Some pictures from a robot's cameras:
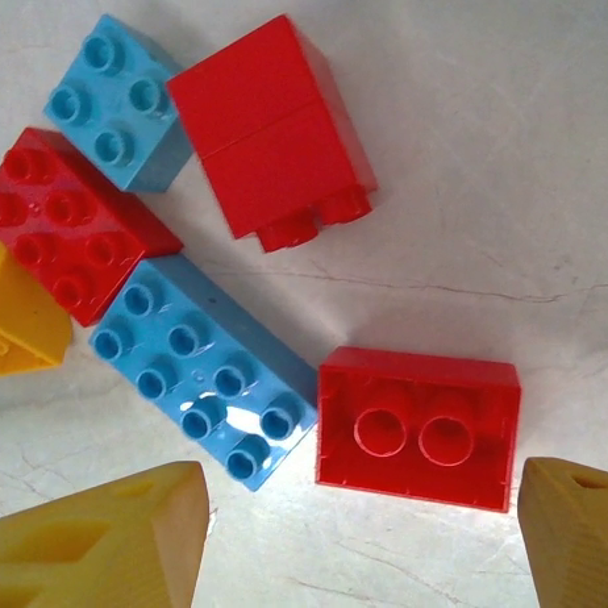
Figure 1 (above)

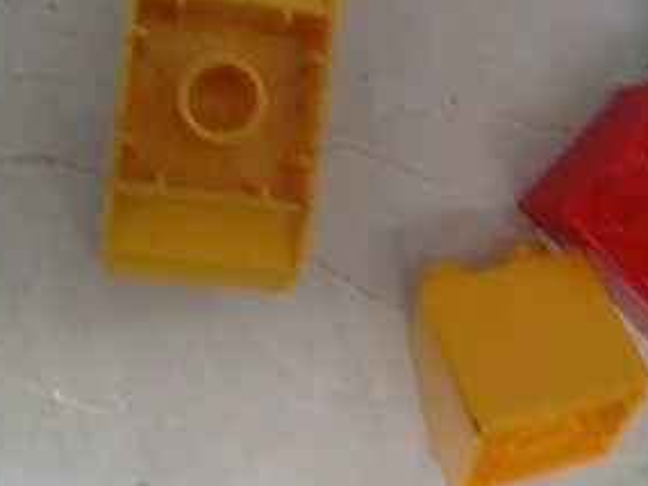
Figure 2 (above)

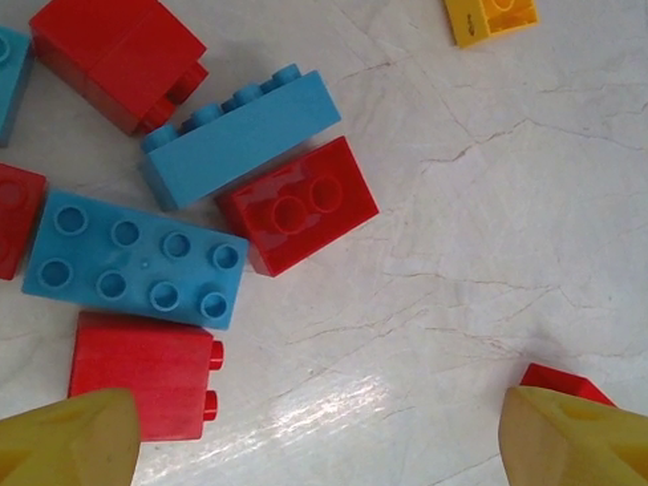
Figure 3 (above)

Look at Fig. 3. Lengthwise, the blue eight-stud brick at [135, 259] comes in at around 6.3 cm.
